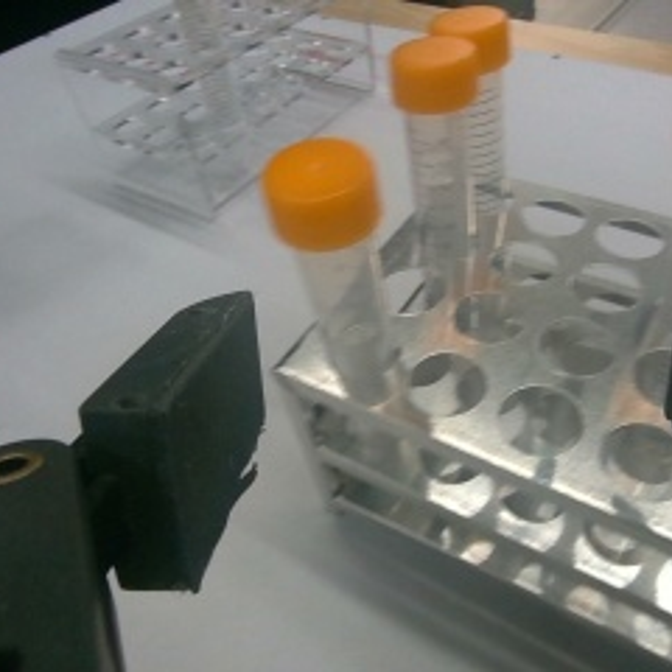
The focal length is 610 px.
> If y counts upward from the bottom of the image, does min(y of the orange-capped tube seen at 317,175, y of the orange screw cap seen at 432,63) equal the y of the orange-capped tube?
yes
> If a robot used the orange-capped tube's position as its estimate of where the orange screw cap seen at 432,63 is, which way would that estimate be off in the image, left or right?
left
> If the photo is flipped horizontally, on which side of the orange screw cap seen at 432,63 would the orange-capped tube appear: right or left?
right
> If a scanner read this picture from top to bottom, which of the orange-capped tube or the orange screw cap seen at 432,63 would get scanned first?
the orange screw cap
